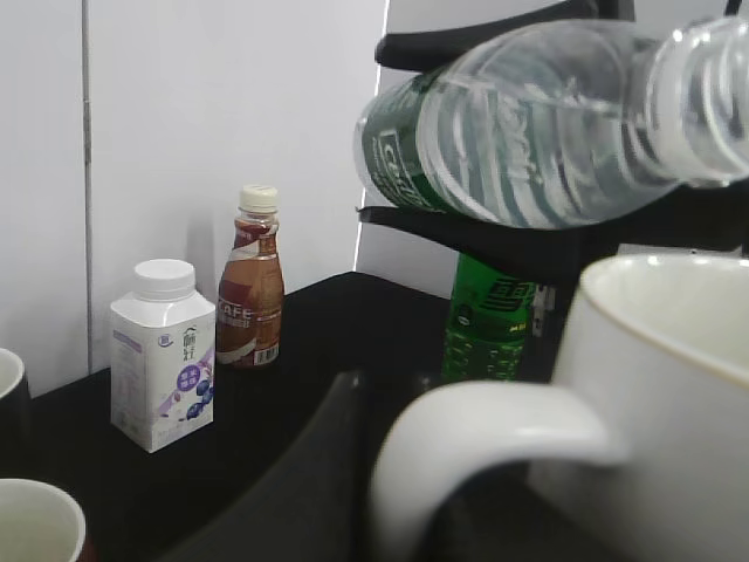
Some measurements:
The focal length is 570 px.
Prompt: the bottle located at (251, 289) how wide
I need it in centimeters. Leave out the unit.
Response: 5.4

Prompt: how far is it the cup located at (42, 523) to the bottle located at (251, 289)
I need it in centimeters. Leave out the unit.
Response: 27.5

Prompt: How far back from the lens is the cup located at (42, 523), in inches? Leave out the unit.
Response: 9.8

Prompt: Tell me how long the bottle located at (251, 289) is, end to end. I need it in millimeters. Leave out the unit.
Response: 163

